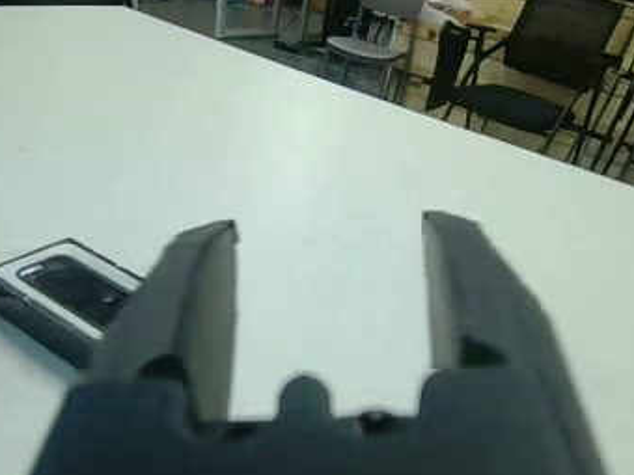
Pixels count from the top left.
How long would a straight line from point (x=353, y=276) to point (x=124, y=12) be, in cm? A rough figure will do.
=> Around 76 cm
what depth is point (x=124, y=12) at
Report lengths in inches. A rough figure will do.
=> Around 36 in
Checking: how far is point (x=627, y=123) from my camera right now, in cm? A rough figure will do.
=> Around 250 cm
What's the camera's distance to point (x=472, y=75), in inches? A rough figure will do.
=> Around 108 in
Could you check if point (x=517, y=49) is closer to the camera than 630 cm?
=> Yes
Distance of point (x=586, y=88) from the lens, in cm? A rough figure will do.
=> Around 251 cm
